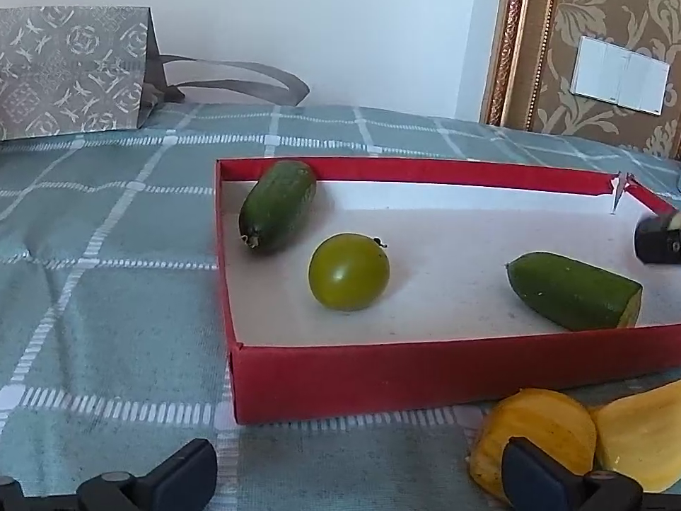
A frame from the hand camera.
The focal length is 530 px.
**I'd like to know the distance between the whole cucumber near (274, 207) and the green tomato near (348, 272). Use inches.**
~2.8 in

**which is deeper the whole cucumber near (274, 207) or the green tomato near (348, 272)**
the whole cucumber

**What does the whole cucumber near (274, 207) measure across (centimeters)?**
~3.2 cm

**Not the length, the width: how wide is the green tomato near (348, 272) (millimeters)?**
~35 mm

